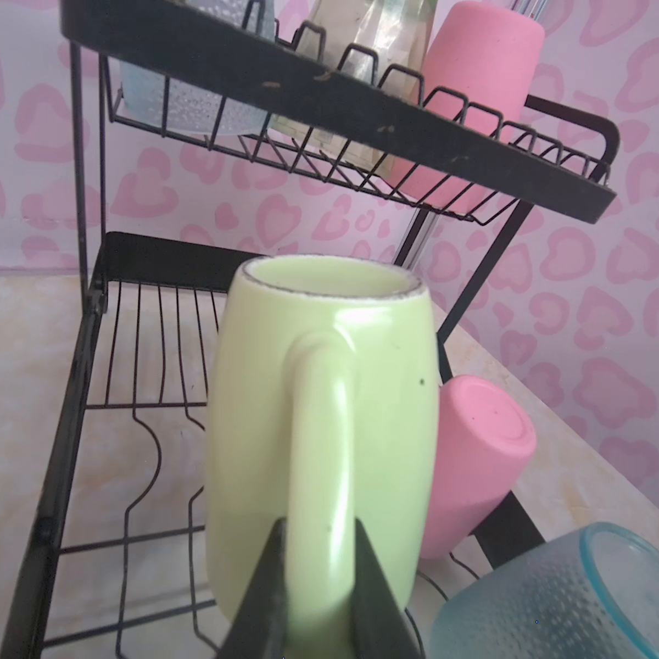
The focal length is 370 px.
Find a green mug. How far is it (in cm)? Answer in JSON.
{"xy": [324, 394], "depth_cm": 7.9}
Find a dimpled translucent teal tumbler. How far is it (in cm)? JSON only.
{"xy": [591, 598], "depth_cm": 14.7}
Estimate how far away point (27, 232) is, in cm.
37.5
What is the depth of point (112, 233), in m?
0.34
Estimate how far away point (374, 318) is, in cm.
8.9
